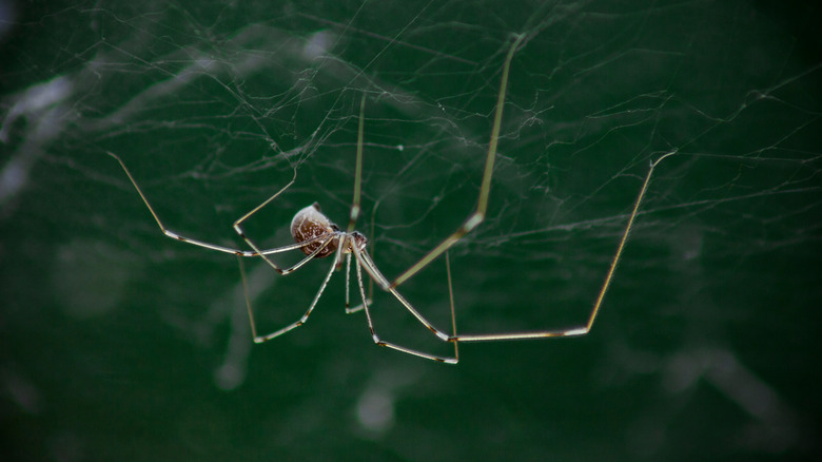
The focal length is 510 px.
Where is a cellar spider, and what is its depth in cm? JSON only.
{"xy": [353, 242], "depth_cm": 4.3}
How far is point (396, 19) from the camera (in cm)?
4.0
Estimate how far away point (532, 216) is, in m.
0.055
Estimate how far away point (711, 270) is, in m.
0.060
